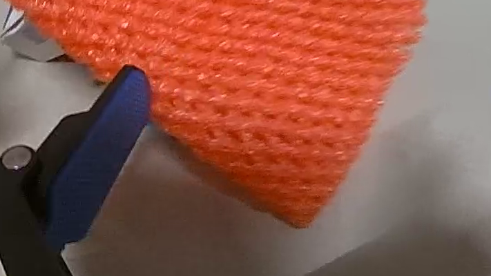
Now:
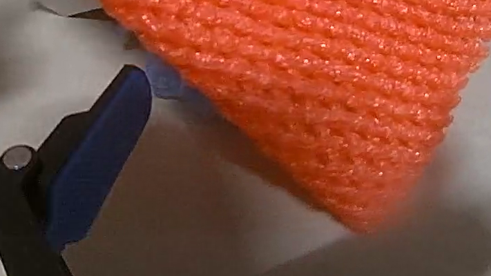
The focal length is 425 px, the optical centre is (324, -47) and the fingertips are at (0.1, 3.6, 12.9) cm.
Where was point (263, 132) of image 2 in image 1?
[193, 139]
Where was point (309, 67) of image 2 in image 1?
[229, 83]
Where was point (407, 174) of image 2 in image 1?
[331, 171]
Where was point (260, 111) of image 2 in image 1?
[187, 122]
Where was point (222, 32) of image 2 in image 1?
[152, 59]
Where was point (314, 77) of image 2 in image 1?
[235, 91]
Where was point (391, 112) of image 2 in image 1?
[309, 117]
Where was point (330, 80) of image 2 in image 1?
[249, 92]
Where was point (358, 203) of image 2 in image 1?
[286, 198]
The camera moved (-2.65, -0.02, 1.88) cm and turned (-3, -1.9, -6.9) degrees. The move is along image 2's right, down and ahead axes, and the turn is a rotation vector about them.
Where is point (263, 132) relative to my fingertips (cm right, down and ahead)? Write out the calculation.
In image 1: (193, 139)
Lens distortion: too large to triangulate
Depth: about 11.3 cm
Right of the camera: about -1.8 cm
Down from the camera: about 5.1 cm
Offset = (right, down, depth) - fingertips = (-1.8, 5.1, 11.3) - (0.1, 3.6, 12.9) = (-1.9, 1.5, -1.6) cm
If I closed now, would that point be between the fingertips? maybe
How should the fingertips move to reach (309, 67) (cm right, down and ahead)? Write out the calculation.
In image 1: (229, 83)
Lens distortion: too large to triangulate
Depth: about 11.7 cm
Right of the camera = (x - centre x) * depth / focal length = (309 - 324) * 11.7 / 425 = -0.4 cm
Down from the camera = (y - centre y) * depth / focal length = (67 - (-47)) * 11.7 / 425 = 3.1 cm
Offset = (right, down, depth) - fingertips = (-0.4, 3.1, 11.7) - (0.1, 3.6, 12.9) = (-0.5, -0.5, -1.2) cm
If I closed now, would that point be between the fingertips? yes
